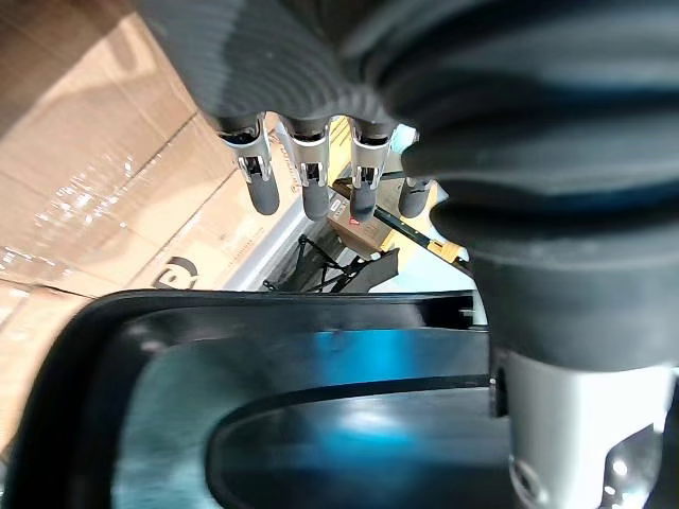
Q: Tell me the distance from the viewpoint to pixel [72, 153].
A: 208 millimeters
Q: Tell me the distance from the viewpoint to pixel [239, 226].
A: 420 millimeters
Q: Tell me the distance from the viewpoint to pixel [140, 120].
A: 230 millimeters
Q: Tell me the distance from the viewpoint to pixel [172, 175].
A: 281 millimeters
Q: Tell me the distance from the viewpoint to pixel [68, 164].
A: 211 millimeters
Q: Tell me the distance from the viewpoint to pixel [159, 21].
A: 68 millimeters
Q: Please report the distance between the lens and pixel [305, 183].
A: 169 millimeters
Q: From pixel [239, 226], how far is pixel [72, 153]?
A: 217 millimeters
